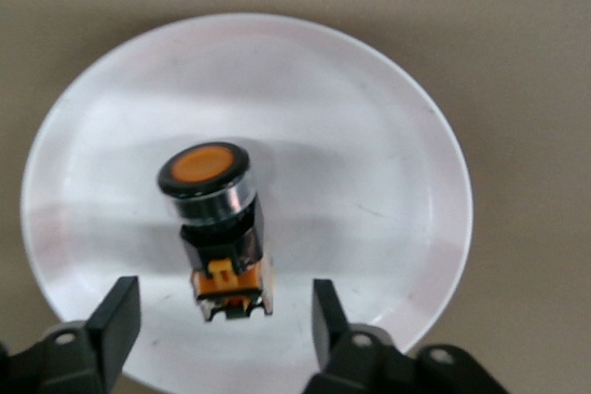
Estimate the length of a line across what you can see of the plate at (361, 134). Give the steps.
Physical span ~ 18.0 cm
Edge pixels: (43, 294), (444, 118)
Span in the image = sqrt((444 - 43)**2 + (294 - 118)**2) = 438 px
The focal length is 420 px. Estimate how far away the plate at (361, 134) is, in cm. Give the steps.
Distance = focal length * physical span / span in the image = 420 * 18.0 / 438 = 17.3 cm
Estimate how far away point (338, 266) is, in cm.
19.1
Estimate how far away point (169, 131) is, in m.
0.17
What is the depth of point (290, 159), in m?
0.17
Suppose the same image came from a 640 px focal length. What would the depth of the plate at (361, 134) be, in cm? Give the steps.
Distance = focal length * physical span / span in the image = 640 * 18.0 / 438 = 26.3 cm
